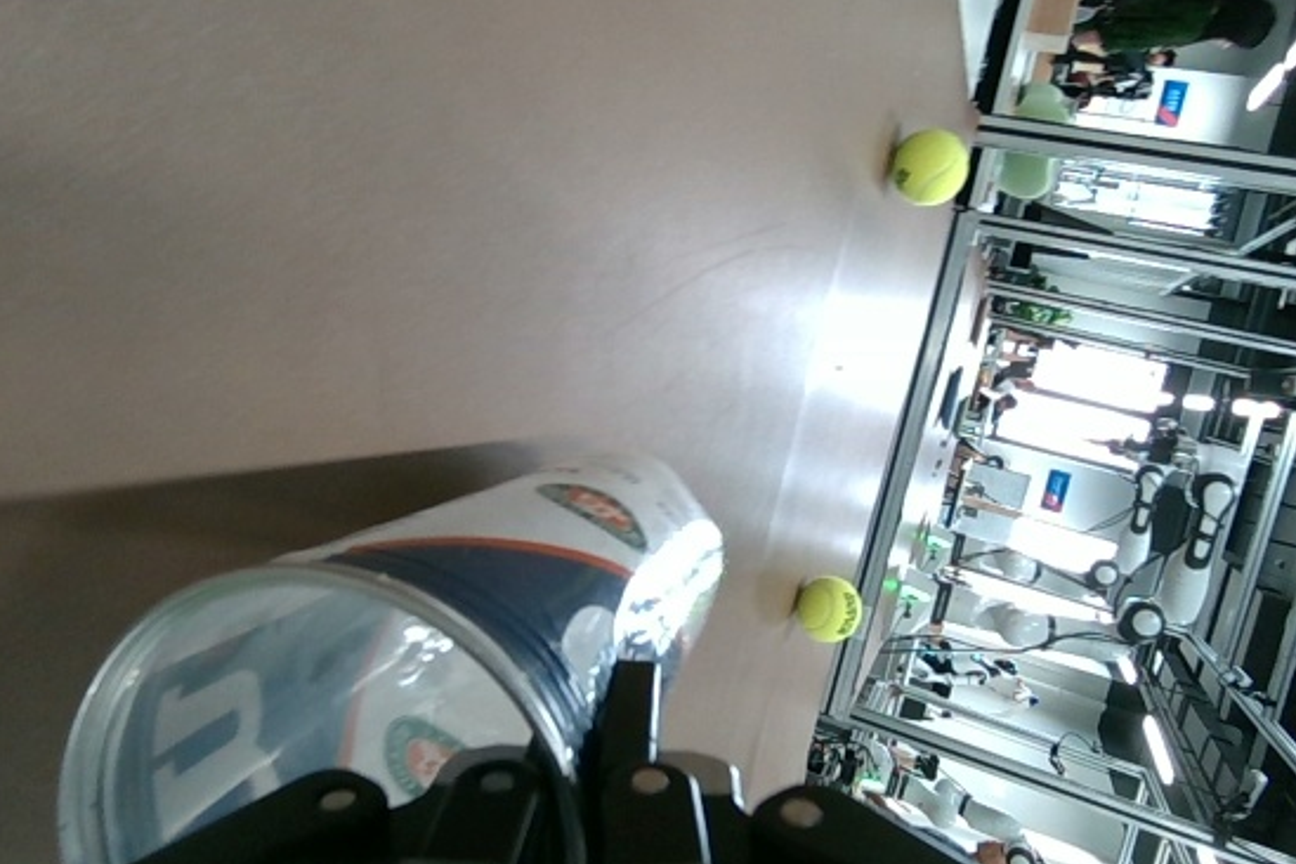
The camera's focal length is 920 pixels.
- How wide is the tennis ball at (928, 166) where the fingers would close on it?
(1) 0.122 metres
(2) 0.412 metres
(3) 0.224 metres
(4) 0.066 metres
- (4) 0.066 metres
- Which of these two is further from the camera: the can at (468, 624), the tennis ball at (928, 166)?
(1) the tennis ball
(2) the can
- (1) the tennis ball
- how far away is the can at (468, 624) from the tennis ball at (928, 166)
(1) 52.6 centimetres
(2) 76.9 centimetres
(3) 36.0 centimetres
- (2) 76.9 centimetres
